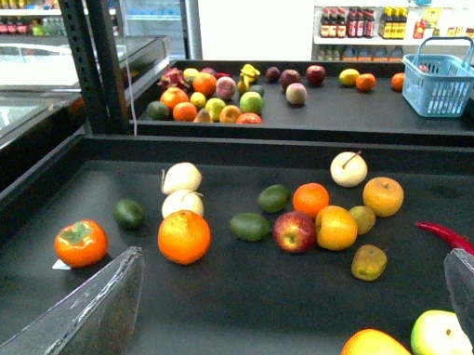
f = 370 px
If you convert top-origin pixel y to y-up coordinates using y' = height - y, which has the larger y', the pale fruit @ 348,169 or the big orange @ 336,228?
the pale fruit

If the camera swivels sideways, in which direction, left or right, does the pale fruit @ 348,169 get centred before it is lost?
right

